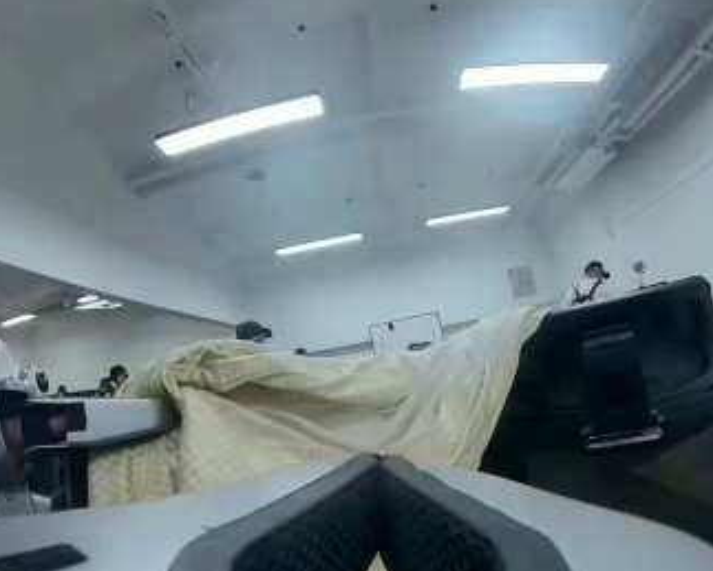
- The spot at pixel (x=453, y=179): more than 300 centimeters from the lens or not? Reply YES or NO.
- YES
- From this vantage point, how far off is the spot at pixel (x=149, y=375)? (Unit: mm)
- Depth: 224 millimeters.
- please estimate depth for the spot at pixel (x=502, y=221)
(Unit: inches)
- It's 226.4 inches away.
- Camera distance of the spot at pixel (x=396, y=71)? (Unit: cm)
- The depth is 296.7 centimeters.
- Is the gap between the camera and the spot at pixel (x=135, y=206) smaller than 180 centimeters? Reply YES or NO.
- NO
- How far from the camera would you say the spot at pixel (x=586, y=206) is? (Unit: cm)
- Depth: 431.2 centimeters.
